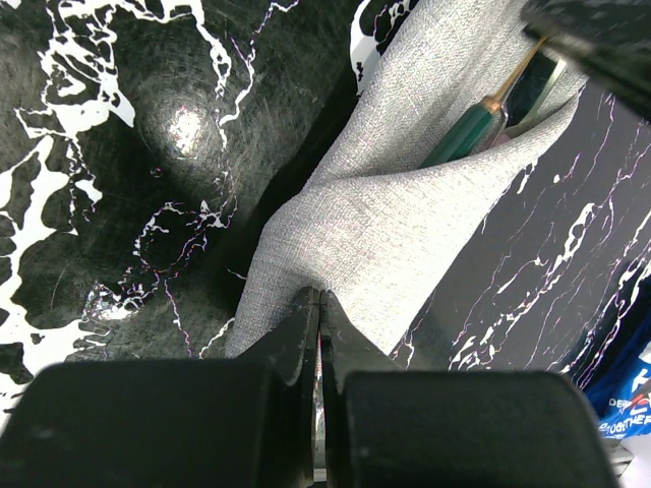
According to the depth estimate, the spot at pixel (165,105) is 12 centimetres from the camera.
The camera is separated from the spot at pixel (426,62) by 14 centimetres.
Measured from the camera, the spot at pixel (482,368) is 29 centimetres away.
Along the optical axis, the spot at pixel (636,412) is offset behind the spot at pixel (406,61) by 37 centimetres.
